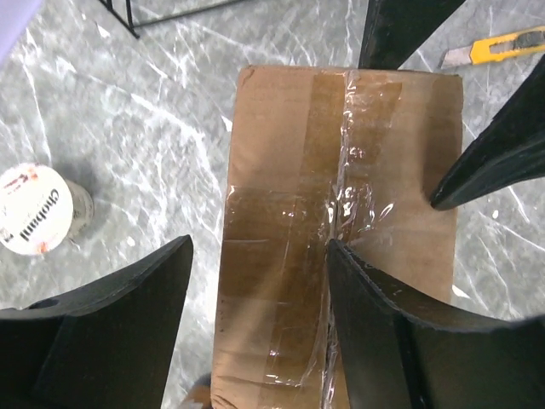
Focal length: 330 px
Suppose I mirror this picture across its vertical axis. Would the yogurt cup at (x=46, y=209) then appear on the right or left?
Right

Which way should a virtual pan shift the view, left or right, so that the yellow utility knife at (x=526, y=42) drifts toward the centre?
Right

If the photo were cut vertically halfway between the yogurt cup at (x=46, y=209) and the yellow utility knife at (x=526, y=42), would the yogurt cup at (x=46, y=209) be on the left or right piece?
Left

Which has less clearance from the photo's top edge, the yogurt cup at (x=46, y=209) or the yellow utility knife at (x=526, y=42)?
The yellow utility knife

